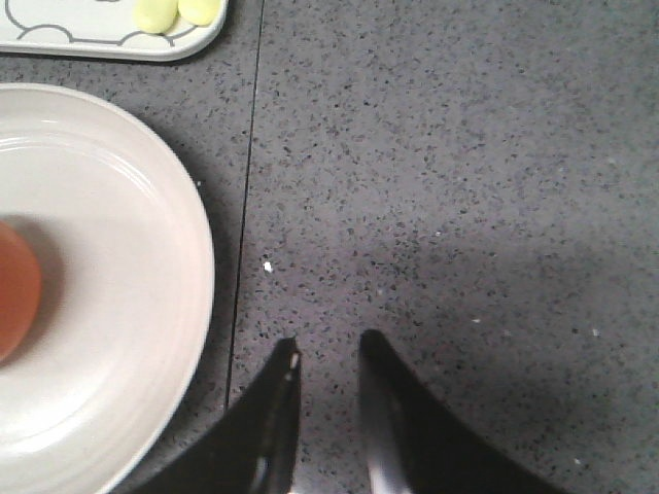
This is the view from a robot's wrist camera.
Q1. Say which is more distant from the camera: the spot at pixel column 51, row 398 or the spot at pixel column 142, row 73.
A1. The spot at pixel column 142, row 73.

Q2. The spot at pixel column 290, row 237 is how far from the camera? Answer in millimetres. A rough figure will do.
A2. 248 mm.

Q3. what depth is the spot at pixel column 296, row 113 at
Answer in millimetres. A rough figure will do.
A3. 270 mm.

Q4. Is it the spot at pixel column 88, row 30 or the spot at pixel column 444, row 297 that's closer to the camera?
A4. The spot at pixel column 444, row 297.

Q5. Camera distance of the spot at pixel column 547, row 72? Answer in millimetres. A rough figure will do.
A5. 278 mm.

